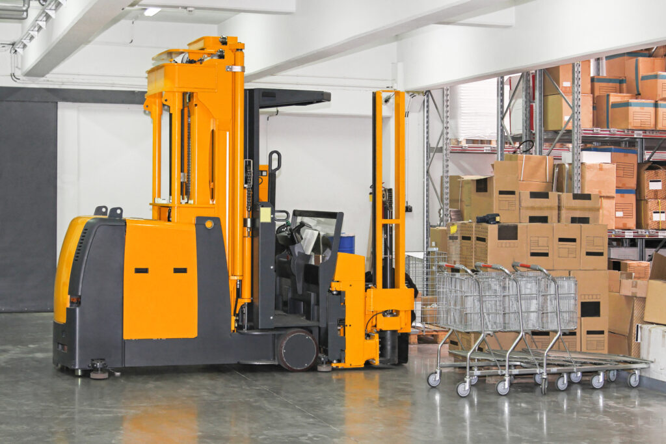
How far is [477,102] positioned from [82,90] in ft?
20.1

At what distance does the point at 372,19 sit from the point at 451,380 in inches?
136

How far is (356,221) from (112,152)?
405 cm

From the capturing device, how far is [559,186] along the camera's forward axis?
34.0ft

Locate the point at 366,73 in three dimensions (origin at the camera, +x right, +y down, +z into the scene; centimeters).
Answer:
(54, -239, 1416)

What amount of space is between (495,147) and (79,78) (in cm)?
653

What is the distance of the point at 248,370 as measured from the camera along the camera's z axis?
845 cm

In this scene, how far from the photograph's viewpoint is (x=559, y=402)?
7285 mm

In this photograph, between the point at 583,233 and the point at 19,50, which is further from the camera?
the point at 19,50

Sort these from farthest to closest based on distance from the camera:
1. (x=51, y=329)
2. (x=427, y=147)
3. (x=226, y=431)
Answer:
(x=427, y=147) > (x=51, y=329) > (x=226, y=431)

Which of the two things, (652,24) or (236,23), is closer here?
(652,24)

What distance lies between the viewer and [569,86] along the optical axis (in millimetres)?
11461

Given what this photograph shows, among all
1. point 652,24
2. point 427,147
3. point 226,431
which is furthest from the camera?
point 427,147

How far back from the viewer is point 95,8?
309 inches

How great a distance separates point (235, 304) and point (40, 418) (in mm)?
2239

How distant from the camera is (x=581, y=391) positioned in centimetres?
778

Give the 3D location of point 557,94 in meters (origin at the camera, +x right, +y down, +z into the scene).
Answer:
(2.86, -1.63, 11.22)

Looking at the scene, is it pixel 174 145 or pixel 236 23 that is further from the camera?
pixel 236 23

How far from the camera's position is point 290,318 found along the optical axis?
28.2ft

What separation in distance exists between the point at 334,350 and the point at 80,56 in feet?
22.5

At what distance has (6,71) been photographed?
494 inches

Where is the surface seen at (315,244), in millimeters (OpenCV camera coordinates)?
(-174, 215, 8570)

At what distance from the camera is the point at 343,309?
8.33 metres
